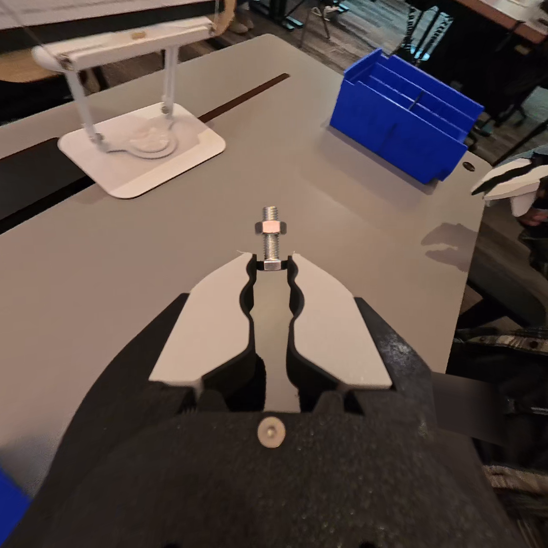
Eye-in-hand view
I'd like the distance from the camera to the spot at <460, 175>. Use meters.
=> 0.568 m.
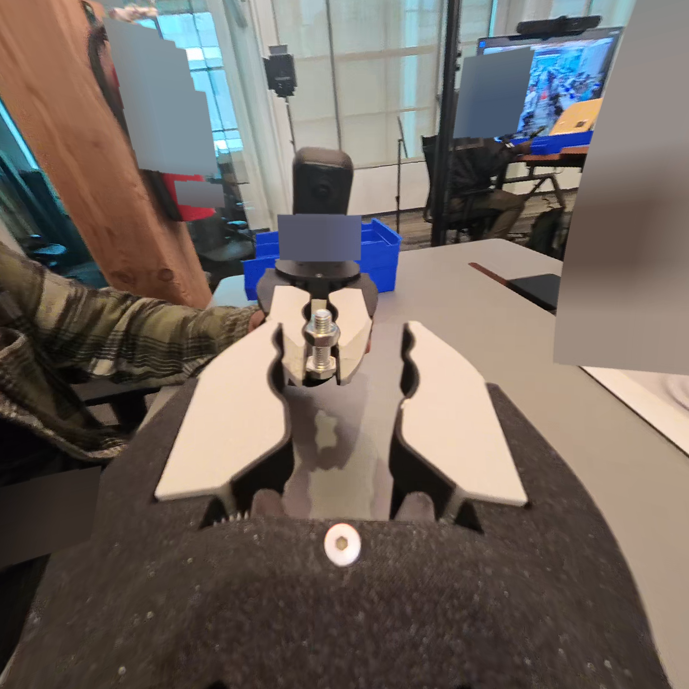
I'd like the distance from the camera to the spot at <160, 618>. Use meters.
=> 0.041 m.
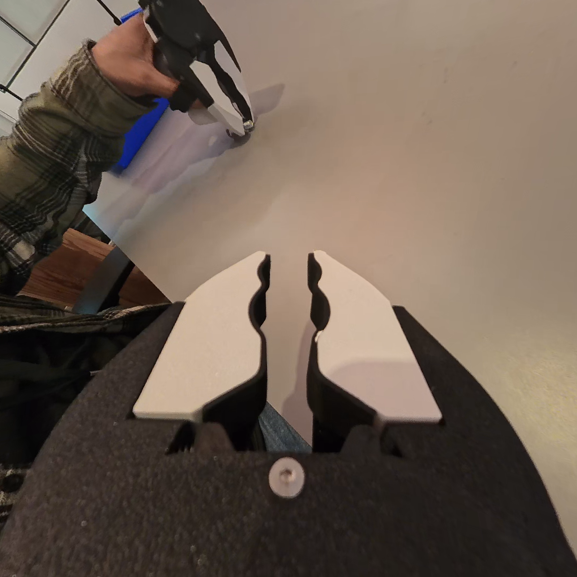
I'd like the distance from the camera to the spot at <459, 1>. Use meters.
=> 0.271 m.
